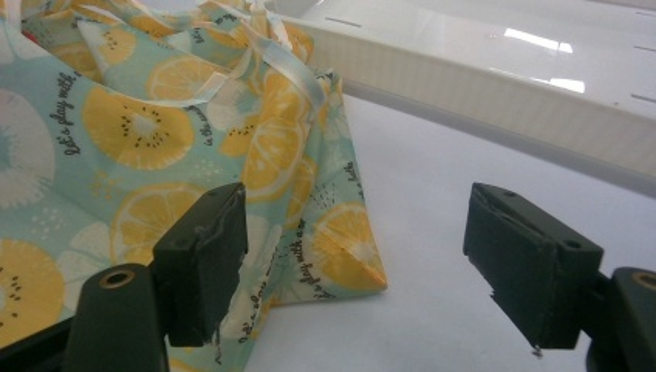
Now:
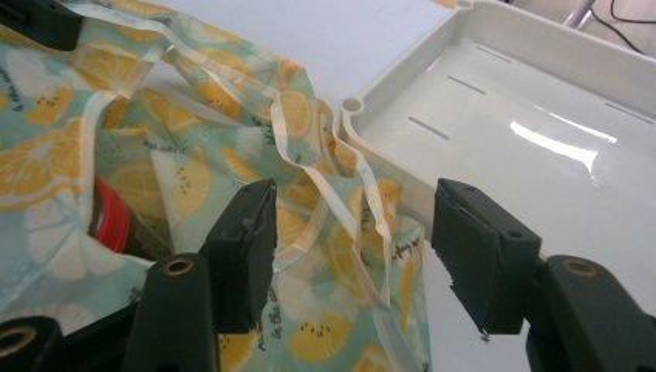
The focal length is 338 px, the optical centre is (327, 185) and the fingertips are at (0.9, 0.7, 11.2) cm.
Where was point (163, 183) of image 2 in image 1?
[90, 42]
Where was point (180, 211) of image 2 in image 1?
[109, 61]
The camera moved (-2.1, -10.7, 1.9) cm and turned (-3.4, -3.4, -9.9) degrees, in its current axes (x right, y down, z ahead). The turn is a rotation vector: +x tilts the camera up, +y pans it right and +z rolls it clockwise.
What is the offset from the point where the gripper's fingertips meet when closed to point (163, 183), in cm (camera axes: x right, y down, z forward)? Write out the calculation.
Same point in image 1: (90, 42)
Lens distortion: small
Without the rotation = (90, 42) rotated by (3.4, 3.4, 9.9) degrees = (141, -14)
Shift in y = -14 - 183 = -197 px
Pixels from centre = -14 - 185 = -199 px
Depth = (focal length × move down - pixels from centre × move ahead) / shift = (338 × (-10.7) - (-199) × 1.9) / (-197) = (-3616.6 - (-378.1)) / (-197) = -3238.5 / (-197) = 16.4 cm
Right of the camera = (x - centre x) × depth / focal length = (163 - 327) × 16.4 / 338 = -8.0 cm
Down from the camera = (y - centre y) × depth / focal length = (183 - 185) × 16.4 / 338 = -0.1 cm
From the fingertips = (right, down, depth) - fingertips = (-8.0, -0.1, 16.4) - (0.9, 0.7, 11.2) = (-8.9, -0.8, 5.2) cm
Between the fingers? no
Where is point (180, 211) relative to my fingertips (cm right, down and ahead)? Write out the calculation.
Same point in image 1: (109, 61)
Lens distortion: small
Without the rotation = (109, 61) rotated by (3.4, 3.4, 9.9) degrees = (157, 8)
Shift in y = 8 - 211 = -203 px
Pixels from centre = 8 - 185 = -177 px
Depth = (focal length × move down - pixels from centre × move ahead) / shift = (338 × (-10.7) - (-177) × 1.9) / (-203) = (-3616.6 - (-336.3)) / (-203) = -3280.3 / (-203) = 16.2 cm
Right of the camera = (x - centre x) × depth / focal length = (180 - 327) × 16.2 / 338 = -7.0 cm
Down from the camera = (y - centre y) × depth / focal length = (211 - 185) × 16.2 / 338 = 1.2 cm
From the fingertips = (right, down, depth) - fingertips = (-7.0, 1.2, 16.2) - (0.9, 0.7, 11.2) = (-7.9, 0.5, 5.0) cm
Between the fingers? no
